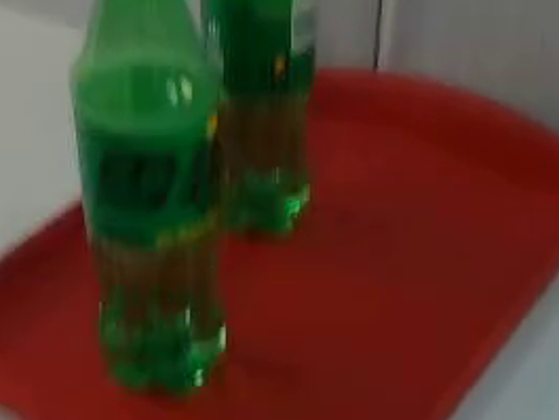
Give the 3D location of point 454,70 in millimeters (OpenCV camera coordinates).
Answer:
(112, -89, 830)

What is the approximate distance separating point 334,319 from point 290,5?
161 mm

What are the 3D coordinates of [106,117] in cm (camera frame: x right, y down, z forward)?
(-7.0, -3.7, 53.3)

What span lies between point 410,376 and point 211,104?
0.178 meters

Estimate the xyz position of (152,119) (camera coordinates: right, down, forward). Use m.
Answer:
(-0.051, -0.036, 0.532)

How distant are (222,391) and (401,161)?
24.4 centimetres

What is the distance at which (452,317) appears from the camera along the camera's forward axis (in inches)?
26.55

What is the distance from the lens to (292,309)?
0.678 m

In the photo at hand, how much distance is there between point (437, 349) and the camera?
0.652 meters

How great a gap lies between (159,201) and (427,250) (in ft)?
0.731

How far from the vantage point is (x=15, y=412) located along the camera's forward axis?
592mm

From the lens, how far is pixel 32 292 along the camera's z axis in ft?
2.242

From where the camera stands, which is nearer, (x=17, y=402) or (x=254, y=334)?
(x=17, y=402)

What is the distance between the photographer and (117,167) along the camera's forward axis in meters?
0.543

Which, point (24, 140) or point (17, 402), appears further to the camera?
point (24, 140)

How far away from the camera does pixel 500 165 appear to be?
31.36 inches

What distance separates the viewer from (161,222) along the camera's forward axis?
0.558 metres

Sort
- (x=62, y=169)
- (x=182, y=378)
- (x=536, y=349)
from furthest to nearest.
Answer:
(x=62, y=169), (x=536, y=349), (x=182, y=378)

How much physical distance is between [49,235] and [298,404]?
181mm

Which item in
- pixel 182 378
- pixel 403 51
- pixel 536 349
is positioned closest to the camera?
pixel 182 378

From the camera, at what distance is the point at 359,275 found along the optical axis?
2.311 feet

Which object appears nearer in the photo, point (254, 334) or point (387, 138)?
point (254, 334)

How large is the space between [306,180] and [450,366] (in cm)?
15.5
